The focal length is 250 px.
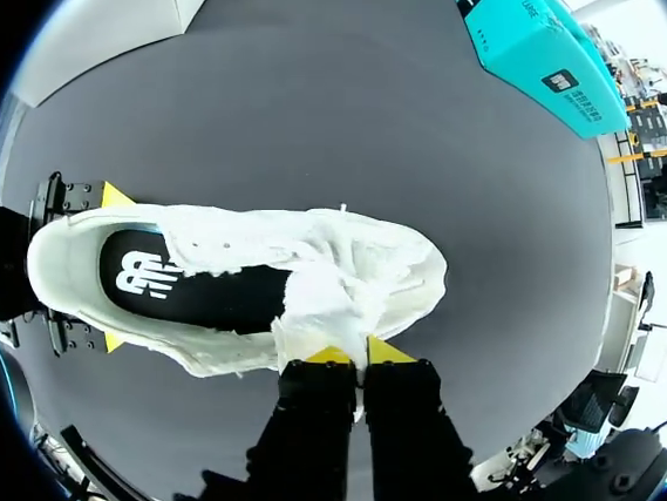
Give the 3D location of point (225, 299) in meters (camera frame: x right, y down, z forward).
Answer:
(-0.077, 0.035, 0.161)

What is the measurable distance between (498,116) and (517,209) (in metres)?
0.132

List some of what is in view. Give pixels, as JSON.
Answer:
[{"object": "black insole", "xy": [162, 278]}, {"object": "white tongue", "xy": [321, 303]}]

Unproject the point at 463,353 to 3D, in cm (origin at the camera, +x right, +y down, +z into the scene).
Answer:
(14.7, 12.1, 23.8)

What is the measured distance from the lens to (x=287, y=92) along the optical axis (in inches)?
7.51

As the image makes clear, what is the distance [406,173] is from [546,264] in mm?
275

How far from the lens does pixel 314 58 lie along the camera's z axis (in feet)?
0.633

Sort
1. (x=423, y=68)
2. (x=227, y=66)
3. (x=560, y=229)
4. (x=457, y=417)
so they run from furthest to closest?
(x=560, y=229), (x=457, y=417), (x=423, y=68), (x=227, y=66)

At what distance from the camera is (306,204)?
7.84 inches

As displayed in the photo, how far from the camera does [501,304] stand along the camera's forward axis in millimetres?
247

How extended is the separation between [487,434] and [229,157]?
1.696 ft

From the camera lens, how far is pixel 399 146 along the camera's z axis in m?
0.213

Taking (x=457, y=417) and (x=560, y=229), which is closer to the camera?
(x=457, y=417)

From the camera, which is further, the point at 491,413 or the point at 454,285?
the point at 491,413

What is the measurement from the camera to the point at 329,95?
0.198 m

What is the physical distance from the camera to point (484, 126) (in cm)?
23.6

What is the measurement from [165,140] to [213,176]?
6.8 centimetres

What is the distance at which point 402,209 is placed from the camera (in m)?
0.216
